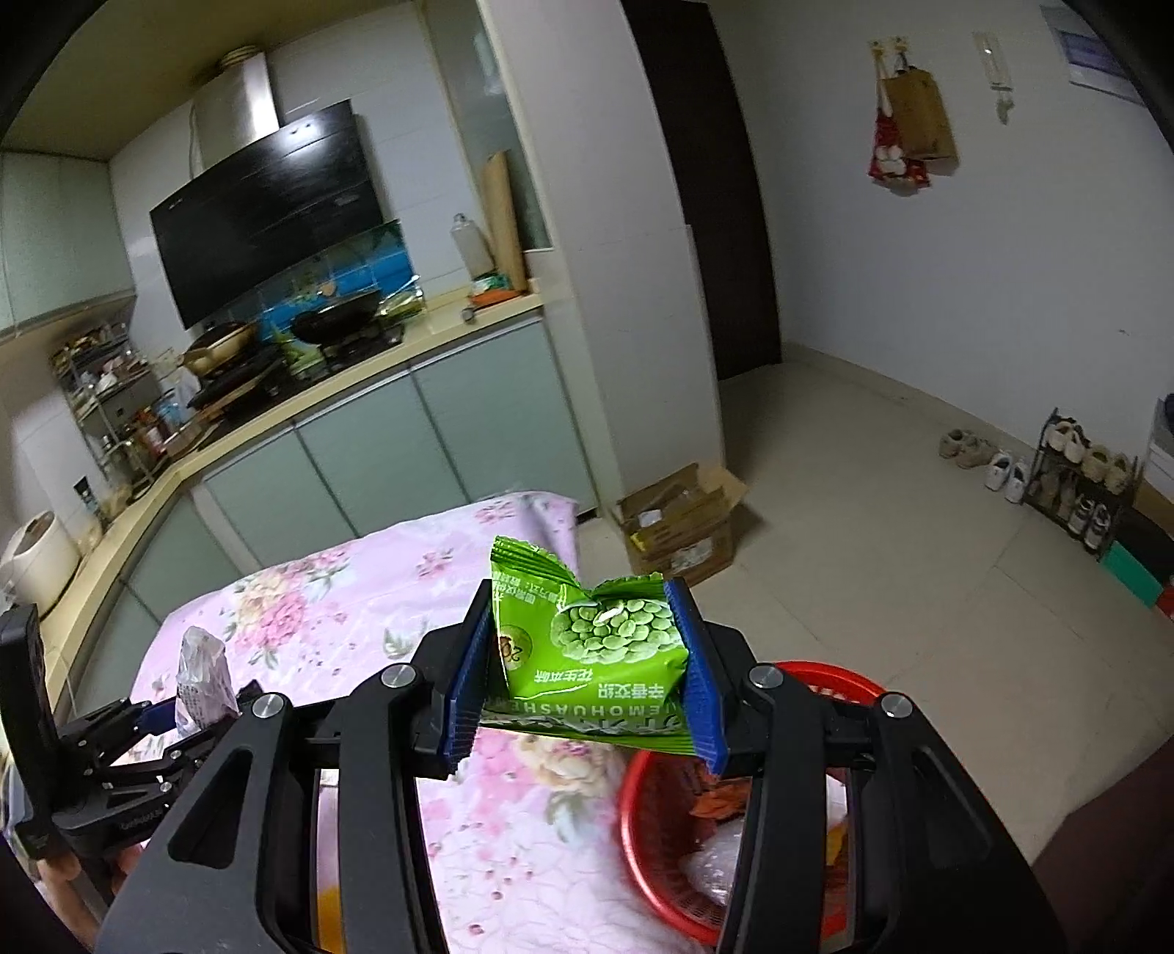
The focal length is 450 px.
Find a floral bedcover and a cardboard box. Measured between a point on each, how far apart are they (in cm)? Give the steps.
Floral bedcover: pixel (523, 849), depth: about 20.1 cm
Cardboard box: pixel (674, 525), depth: about 108.1 cm
Offset across the image: about 28.3 cm
Depth offset = 108.1 - 20.1 = 88.0 cm
Total distance = sqrt(offset across the image^2 + depth offset^2) = sqrt(28.3^2 + 88.0^2) = 92.4 cm
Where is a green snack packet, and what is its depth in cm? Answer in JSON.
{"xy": [593, 664], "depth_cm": 9.3}
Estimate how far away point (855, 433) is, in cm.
155.2
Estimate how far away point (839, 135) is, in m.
1.192
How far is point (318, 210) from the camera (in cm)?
111.5
